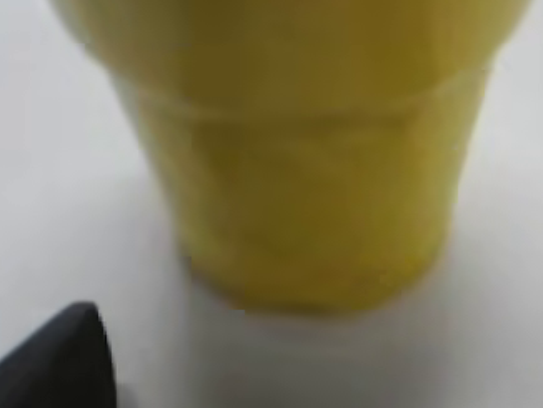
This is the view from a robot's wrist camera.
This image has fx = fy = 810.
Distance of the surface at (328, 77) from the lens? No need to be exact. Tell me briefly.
The surface at (328, 77) sits about 3 in away.

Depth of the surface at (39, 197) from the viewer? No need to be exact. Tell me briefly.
The camera is 6 in from the surface at (39, 197).

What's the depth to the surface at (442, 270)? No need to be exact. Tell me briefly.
It's roughly 5 in from the lens.

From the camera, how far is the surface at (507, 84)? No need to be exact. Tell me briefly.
Its depth is about 6 in.

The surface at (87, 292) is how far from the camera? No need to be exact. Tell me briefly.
About 5 in.

